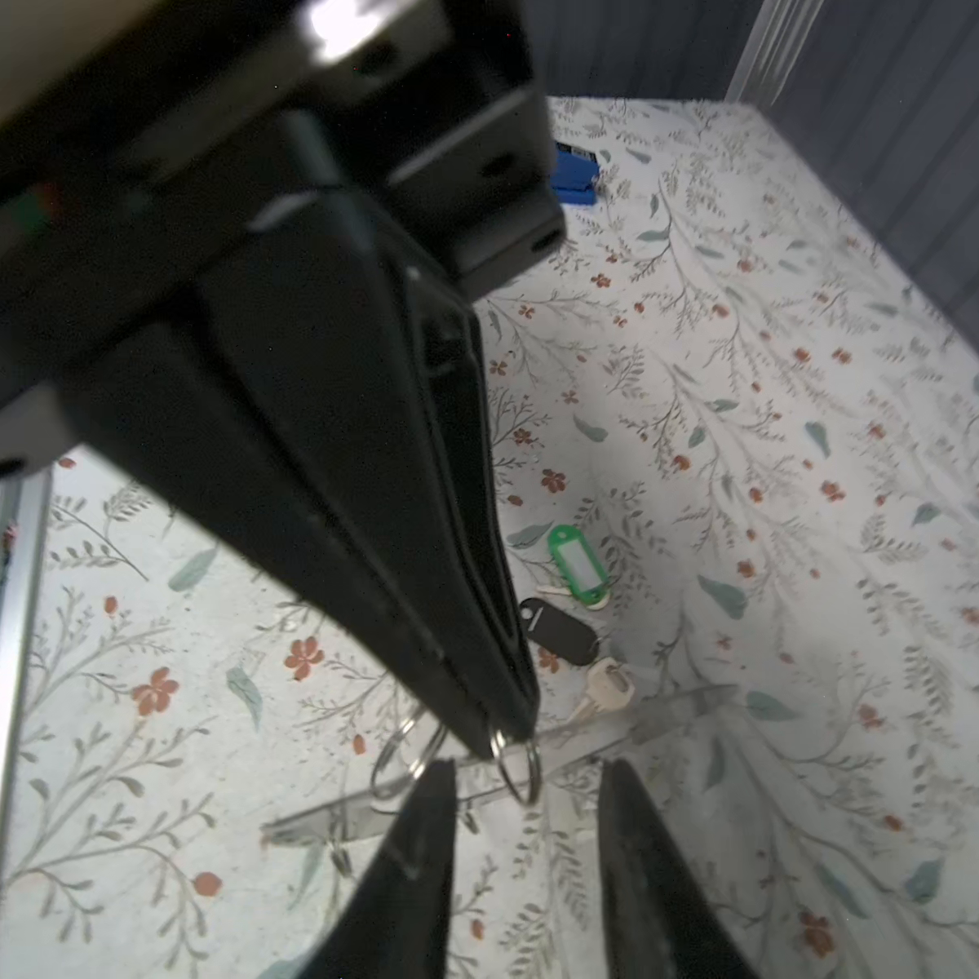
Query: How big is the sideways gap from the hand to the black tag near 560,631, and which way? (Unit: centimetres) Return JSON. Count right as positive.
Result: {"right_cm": 1.9}
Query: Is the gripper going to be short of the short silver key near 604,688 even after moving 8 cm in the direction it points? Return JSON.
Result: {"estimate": true}
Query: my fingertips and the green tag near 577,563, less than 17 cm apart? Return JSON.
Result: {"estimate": false}
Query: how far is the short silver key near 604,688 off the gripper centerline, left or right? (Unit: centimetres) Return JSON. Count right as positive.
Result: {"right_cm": 4.0}
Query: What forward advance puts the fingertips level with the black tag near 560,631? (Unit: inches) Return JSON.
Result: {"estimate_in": 6.6}
